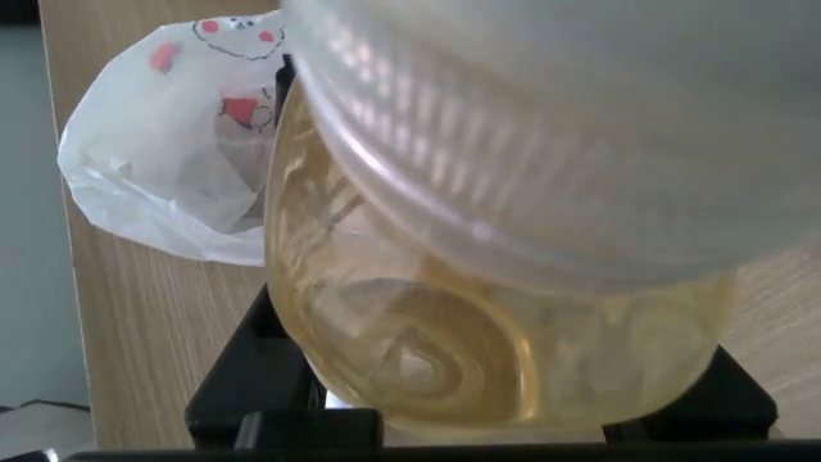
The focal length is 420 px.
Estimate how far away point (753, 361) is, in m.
0.338
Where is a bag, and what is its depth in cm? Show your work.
Location: (167, 143)
Edges: (156, 248), (180, 24)
Apparent span = √((180 − 156)² + (248 − 24)²) = 225 px
Real span ≈ 17.5 cm
Depth = focal length × real span / apparent span = 420 × 17.5 / 225 = 32.7 cm
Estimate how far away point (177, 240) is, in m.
0.313
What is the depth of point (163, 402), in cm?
26.9
